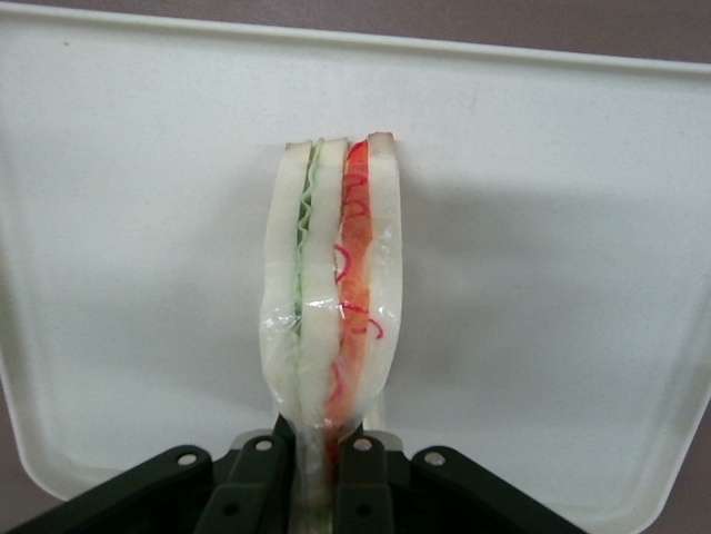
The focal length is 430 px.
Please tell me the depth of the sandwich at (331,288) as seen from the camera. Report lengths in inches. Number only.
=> 5.2
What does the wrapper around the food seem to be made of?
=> It seems to be made of clear plastic film.
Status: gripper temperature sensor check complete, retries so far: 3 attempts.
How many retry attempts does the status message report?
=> The status message reports 3 attempts.
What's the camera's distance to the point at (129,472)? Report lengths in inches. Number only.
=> 4.1
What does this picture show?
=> A black gripper is holding a wrapped sandwich with green and orange-red fillings over a white tray.
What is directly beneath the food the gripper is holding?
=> A white tray
